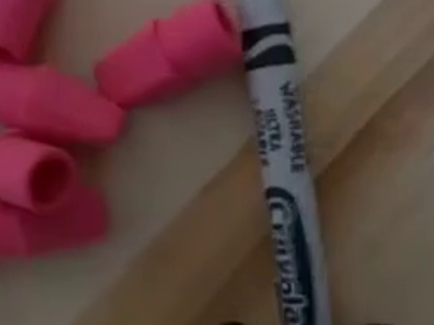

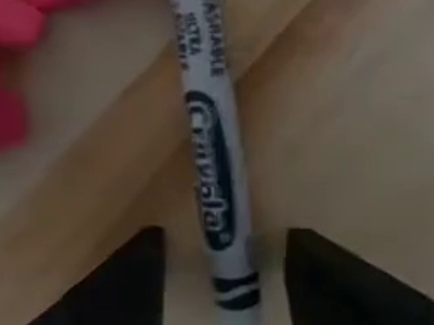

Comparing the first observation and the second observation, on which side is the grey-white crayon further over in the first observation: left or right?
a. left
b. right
b. right
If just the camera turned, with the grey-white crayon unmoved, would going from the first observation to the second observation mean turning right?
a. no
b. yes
b. yes
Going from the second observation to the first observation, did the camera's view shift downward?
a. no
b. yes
a. no
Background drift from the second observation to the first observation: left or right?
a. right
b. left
a. right
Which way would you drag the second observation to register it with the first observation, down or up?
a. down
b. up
a. down
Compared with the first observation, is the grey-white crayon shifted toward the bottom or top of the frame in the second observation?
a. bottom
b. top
b. top
